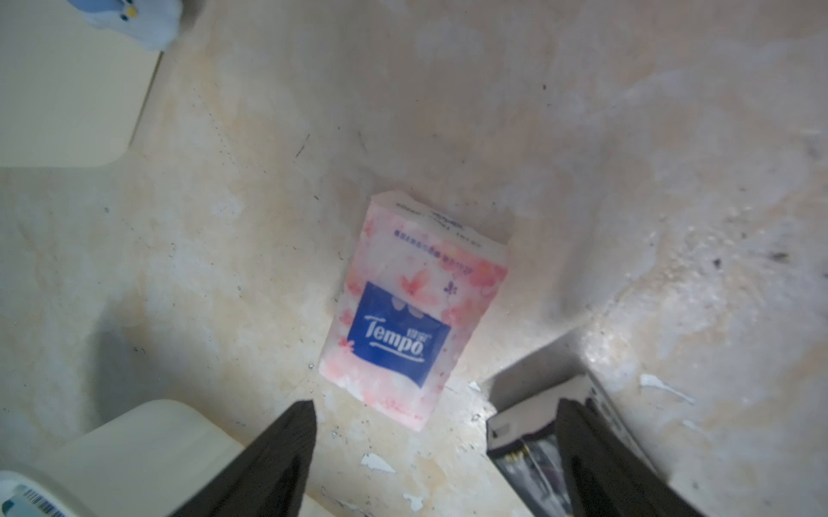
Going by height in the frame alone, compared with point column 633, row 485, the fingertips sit higher.
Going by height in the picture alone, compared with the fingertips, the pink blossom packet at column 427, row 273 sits higher.
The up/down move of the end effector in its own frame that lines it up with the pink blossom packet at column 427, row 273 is 3.6 centimeters up.
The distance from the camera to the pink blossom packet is 10.3 centimeters.
